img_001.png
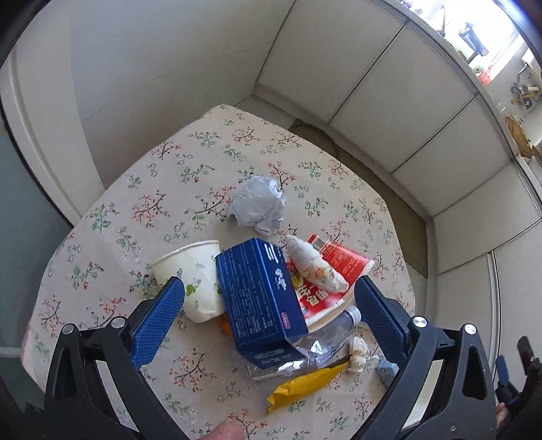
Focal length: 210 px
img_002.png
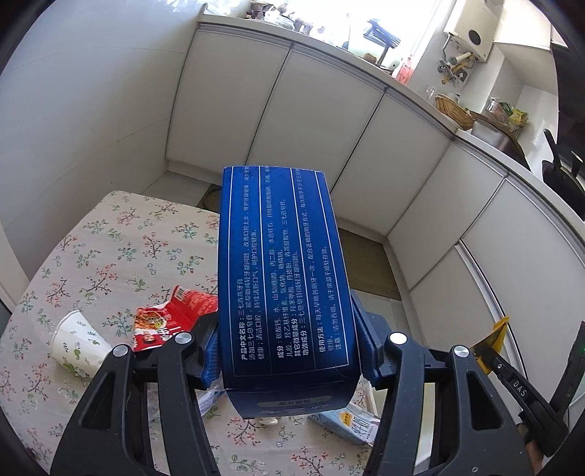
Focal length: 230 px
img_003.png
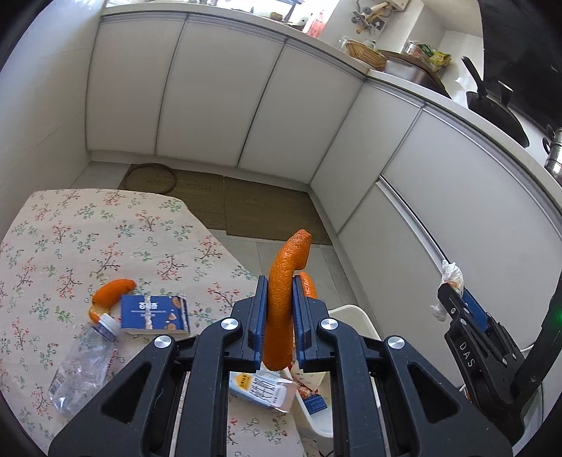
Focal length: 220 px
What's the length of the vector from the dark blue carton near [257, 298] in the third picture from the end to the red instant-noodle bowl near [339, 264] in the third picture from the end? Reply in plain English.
About 0.116 m apart.

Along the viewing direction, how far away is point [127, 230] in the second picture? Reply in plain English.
I'd estimate 0.348 m.

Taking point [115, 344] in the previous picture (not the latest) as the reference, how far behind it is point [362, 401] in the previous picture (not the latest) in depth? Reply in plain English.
About 0.078 m further away.

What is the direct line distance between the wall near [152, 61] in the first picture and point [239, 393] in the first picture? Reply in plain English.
0.572 m or so.

